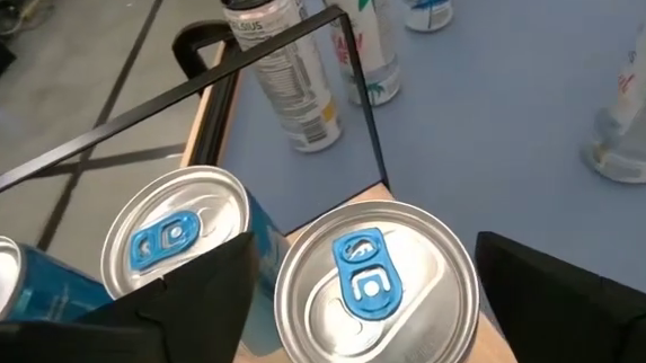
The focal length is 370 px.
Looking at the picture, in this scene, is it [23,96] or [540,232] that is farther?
[23,96]

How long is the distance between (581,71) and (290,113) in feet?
0.925

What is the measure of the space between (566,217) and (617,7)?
0.917ft

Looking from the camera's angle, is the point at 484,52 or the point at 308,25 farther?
the point at 484,52

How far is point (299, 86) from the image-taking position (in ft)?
0.999

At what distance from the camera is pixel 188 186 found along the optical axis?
0.439 ft

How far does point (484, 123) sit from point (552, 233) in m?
0.122

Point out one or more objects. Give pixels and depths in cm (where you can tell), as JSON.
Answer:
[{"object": "blue-tabbed can", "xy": [371, 294]}, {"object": "neighbour can", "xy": [177, 244], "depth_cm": 12.3}]

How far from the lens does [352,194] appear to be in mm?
326

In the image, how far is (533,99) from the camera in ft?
1.107

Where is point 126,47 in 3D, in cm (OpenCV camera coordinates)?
(-136.4, -93.0, 257.1)

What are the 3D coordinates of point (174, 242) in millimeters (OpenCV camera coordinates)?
(-50, 21, 124)

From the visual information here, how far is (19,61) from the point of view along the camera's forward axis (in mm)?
2904

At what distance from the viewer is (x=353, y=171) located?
34.1 cm

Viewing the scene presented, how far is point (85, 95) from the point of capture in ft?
7.589

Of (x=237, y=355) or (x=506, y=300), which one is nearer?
(x=506, y=300)

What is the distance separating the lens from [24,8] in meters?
3.045

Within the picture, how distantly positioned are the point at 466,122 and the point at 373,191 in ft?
0.460
